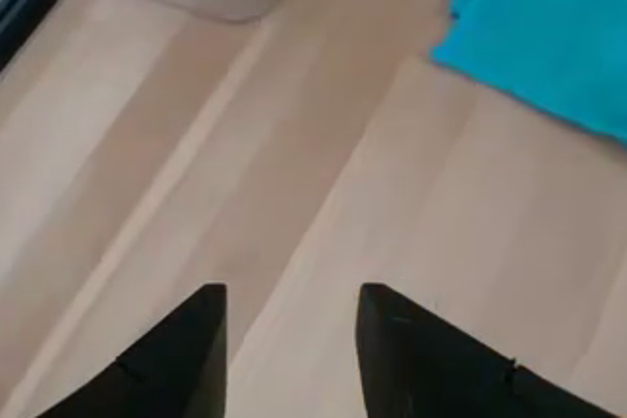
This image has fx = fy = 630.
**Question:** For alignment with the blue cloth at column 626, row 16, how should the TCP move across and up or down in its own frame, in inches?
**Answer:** Aligning the claw with the blue cloth at column 626, row 16 in the tool frame takes 7.7 in to the right and 1.7 in up.

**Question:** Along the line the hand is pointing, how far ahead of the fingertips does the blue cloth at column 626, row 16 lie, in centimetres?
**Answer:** The axial distance from the jaws to the blue cloth at column 626, row 16 is 24.7 cm.

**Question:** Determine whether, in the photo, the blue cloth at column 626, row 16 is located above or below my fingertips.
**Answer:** The blue cloth at column 626, row 16 appears above the fingertips in the photo.

